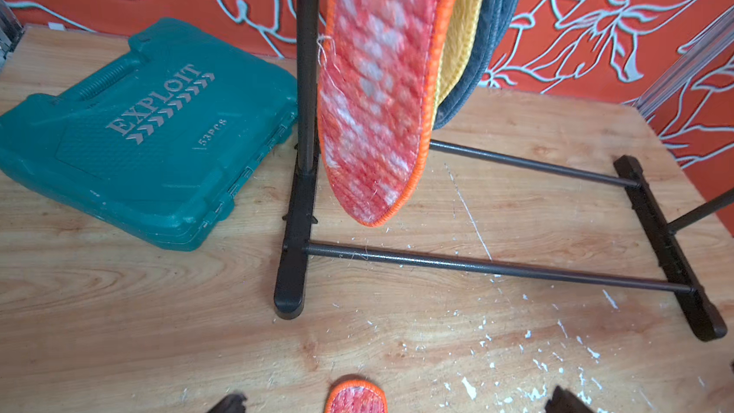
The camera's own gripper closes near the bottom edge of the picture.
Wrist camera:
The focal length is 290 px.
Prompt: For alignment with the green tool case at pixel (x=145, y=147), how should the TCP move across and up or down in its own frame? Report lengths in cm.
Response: Left: 22.5 centimeters, up: 4.0 centimeters.

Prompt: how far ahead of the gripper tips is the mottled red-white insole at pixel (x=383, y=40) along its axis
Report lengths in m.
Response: 0.068 meters.

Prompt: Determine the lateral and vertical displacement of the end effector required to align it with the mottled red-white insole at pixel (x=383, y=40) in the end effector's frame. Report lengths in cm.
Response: Left: 0.1 centimeters, up: 10.2 centimeters.

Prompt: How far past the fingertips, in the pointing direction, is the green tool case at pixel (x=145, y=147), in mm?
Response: 219 millimeters.

